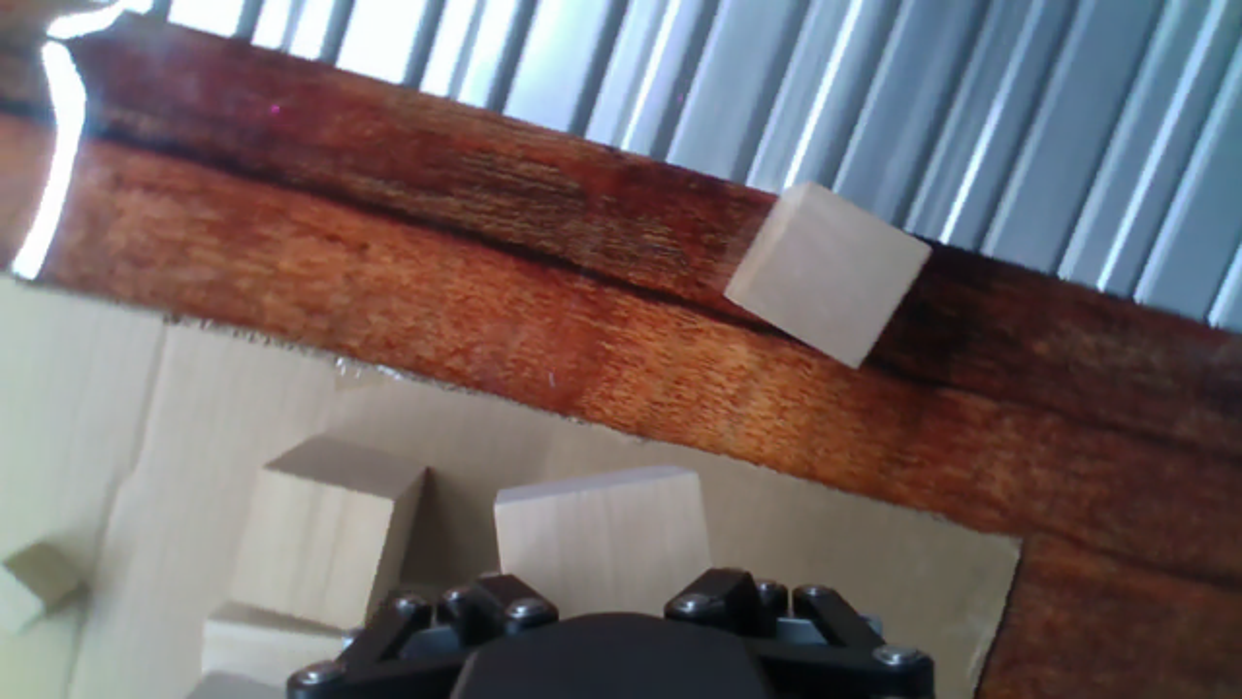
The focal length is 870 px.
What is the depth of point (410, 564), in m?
0.434
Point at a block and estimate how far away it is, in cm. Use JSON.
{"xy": [325, 536], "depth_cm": 37.0}
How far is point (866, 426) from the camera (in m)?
0.434
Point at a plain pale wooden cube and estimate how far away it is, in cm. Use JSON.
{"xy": [829, 265], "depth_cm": 36.3}
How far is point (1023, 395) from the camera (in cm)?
43.2
